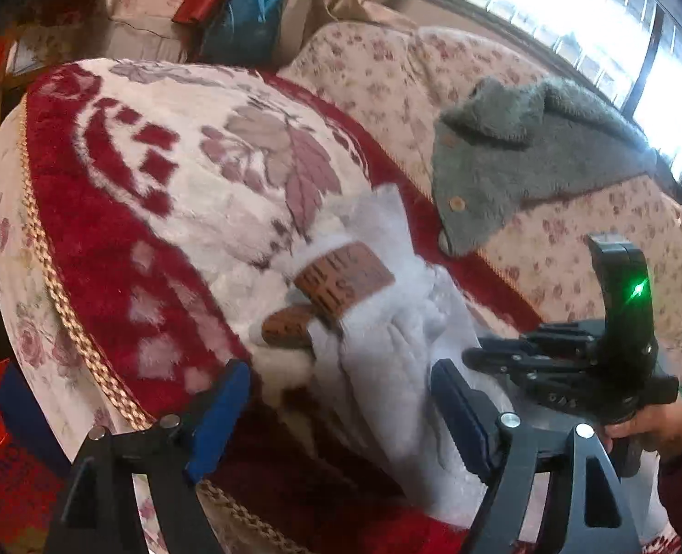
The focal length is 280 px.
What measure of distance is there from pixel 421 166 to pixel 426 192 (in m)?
0.051

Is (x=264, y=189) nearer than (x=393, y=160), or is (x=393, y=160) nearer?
(x=264, y=189)

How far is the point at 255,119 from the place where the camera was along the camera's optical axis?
246 mm

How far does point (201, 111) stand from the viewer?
0.199 meters

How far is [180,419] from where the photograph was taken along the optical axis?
66 millimetres

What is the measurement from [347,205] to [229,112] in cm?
17.8

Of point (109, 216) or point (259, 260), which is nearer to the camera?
point (109, 216)

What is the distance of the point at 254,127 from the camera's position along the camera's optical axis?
0.238m

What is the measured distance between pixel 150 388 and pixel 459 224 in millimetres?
472

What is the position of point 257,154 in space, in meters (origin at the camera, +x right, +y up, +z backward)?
(-0.073, 0.107, -0.223)

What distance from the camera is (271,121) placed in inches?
10.40

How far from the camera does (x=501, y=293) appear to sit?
1.479 ft

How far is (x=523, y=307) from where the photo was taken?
0.449m

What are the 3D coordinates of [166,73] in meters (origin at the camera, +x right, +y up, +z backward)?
(-0.208, 0.246, -0.223)

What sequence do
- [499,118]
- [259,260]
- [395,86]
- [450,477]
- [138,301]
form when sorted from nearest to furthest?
[450,477] → [138,301] → [259,260] → [499,118] → [395,86]

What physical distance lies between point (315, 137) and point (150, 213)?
23.9 cm

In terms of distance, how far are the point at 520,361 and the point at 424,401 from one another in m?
0.108

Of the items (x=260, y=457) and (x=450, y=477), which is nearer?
(x=450, y=477)

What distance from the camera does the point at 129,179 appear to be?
0.418ft

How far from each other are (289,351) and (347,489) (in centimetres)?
10.1

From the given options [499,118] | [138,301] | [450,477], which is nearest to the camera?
[450,477]

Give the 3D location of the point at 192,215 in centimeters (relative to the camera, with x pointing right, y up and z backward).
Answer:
(-9.5, 4.0, -16.0)

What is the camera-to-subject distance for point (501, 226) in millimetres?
451
